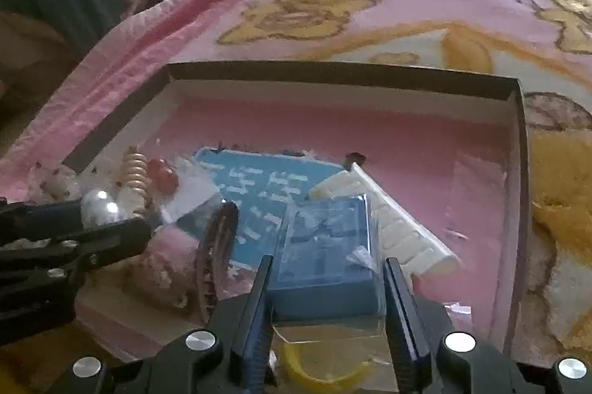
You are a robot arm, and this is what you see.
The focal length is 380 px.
How broad is the small blue box? 2.8 cm
